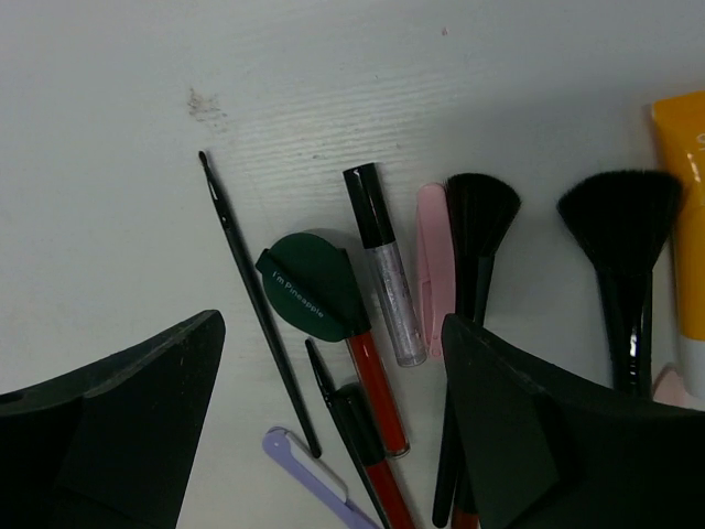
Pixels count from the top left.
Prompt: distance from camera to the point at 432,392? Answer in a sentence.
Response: It's about 203 millimeters away.

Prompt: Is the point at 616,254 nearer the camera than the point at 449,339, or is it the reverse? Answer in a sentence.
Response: The point at 449,339 is nearer.

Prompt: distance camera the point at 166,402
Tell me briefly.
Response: Close to 104 millimeters.

